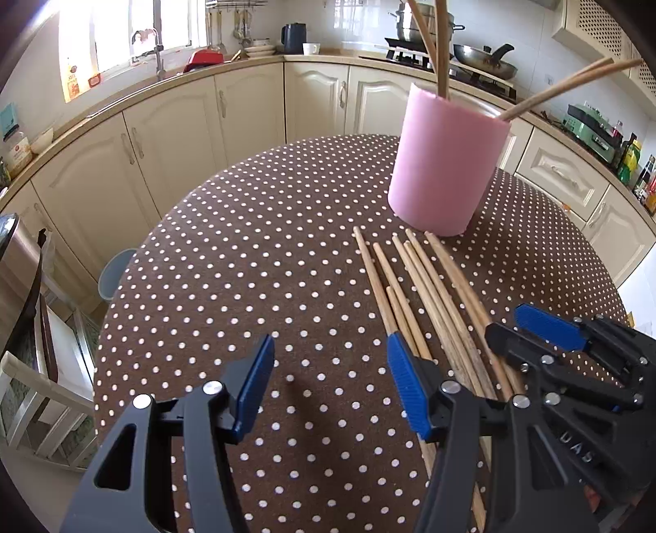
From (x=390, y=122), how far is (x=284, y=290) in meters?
1.102

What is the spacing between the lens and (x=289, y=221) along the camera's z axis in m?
0.205

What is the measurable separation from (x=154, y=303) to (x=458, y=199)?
0.242 meters

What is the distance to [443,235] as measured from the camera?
205 mm

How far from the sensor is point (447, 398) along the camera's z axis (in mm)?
68

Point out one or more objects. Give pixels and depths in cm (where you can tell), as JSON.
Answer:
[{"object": "pan", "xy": [484, 58]}, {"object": "brown polka-dot table", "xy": [246, 267], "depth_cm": 17.3}, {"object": "pink cup", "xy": [443, 164], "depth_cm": 15.4}]

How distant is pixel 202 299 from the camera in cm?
15.5

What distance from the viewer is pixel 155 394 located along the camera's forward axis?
0.111 metres

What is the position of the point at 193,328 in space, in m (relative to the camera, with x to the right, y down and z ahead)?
(-0.087, 0.034, 0.142)

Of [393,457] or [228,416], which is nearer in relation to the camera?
[228,416]

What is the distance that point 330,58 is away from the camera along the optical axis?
0.857m

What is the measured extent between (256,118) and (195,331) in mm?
1317

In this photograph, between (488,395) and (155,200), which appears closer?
(488,395)

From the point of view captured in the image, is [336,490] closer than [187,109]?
Yes

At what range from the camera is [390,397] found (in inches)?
4.84

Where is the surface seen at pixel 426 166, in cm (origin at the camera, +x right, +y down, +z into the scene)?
(7.0, -7.9, 16.2)

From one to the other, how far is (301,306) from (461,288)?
4.37 inches

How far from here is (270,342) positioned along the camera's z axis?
109mm
